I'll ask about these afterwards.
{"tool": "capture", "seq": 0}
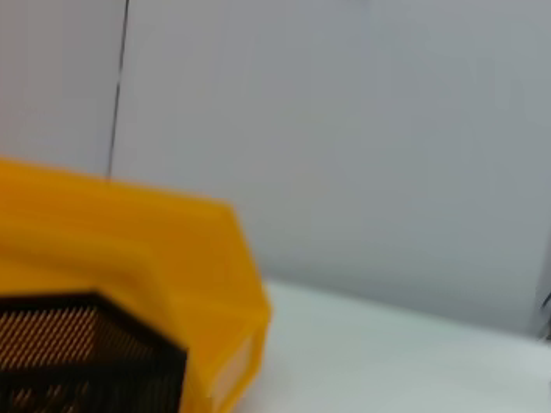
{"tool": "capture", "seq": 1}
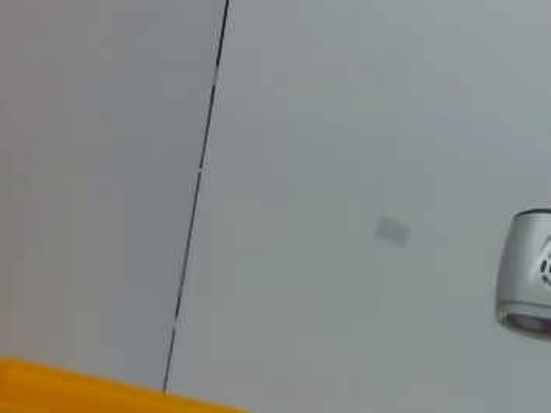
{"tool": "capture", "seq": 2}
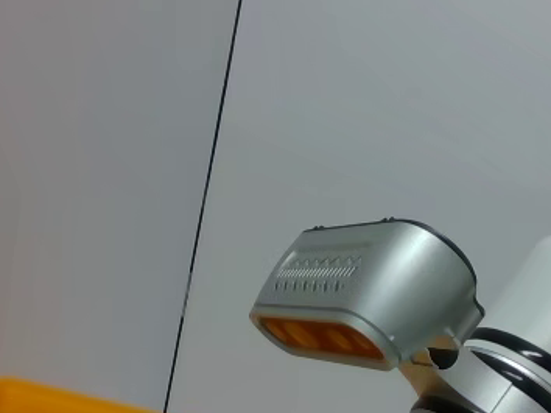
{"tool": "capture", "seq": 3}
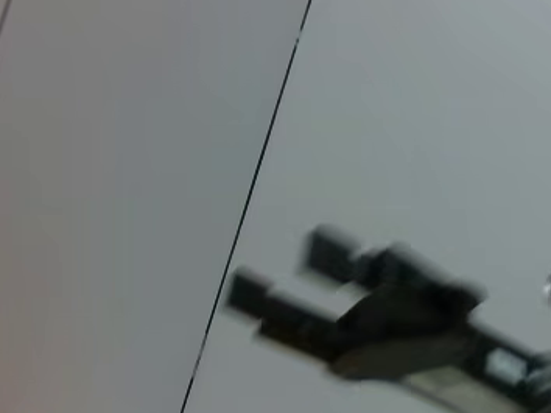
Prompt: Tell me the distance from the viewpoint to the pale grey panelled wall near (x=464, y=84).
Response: 0.928 m.

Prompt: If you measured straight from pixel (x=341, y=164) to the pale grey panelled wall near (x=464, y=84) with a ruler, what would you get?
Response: Roughly 0.138 m in a straight line.

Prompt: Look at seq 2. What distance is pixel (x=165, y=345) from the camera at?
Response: Around 0.923 m.

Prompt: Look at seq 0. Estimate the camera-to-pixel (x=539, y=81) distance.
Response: It's roughly 0.816 m from the lens.

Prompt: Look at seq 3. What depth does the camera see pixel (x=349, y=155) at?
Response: Somewhere near 0.944 m.

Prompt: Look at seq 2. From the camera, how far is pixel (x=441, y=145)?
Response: The depth is 0.895 m.

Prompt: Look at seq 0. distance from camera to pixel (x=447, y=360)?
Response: I'd estimate 0.705 m.

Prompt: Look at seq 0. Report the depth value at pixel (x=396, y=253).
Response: Close to 0.859 m.

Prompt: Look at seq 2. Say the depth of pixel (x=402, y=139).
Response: Roughly 0.906 m.

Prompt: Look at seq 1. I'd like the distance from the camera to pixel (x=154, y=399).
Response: I'd estimate 0.599 m.

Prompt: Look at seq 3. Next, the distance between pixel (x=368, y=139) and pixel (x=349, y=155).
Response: I'd say 0.023 m.

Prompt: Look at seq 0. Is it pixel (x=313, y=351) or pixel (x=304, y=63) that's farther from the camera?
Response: pixel (x=304, y=63)

